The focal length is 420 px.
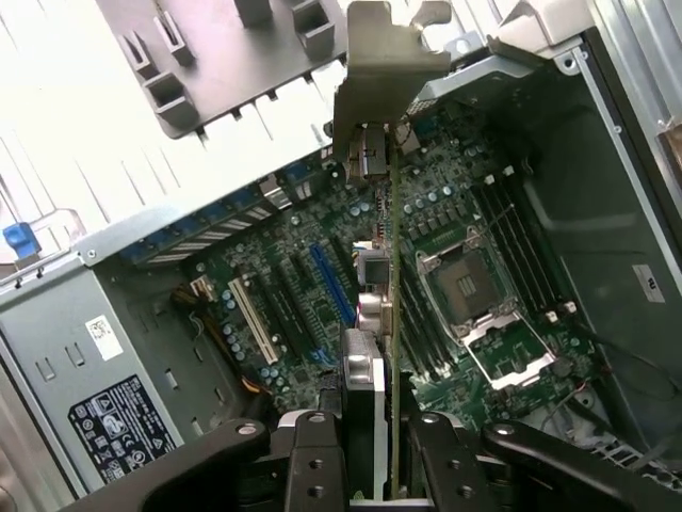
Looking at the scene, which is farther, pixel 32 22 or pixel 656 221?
pixel 32 22

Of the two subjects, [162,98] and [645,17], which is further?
[645,17]

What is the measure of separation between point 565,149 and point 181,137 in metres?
0.34

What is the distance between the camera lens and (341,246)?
40.0cm

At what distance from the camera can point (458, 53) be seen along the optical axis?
0.875 feet

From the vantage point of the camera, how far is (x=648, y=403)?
1.229 ft

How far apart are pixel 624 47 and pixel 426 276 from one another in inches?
12.41

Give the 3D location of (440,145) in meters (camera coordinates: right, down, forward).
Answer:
(0.097, -0.111, 0.402)

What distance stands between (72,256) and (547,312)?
390 mm

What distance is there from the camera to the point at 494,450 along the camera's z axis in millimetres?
97

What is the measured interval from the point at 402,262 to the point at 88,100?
349 mm

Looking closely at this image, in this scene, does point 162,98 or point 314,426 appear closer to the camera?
point 314,426

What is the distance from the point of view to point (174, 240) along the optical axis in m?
0.29

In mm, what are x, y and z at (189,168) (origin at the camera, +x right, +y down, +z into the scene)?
(-150, -93, 416)

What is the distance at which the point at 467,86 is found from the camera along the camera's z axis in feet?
0.90

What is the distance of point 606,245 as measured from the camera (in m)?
0.33

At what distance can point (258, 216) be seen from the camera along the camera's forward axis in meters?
0.36
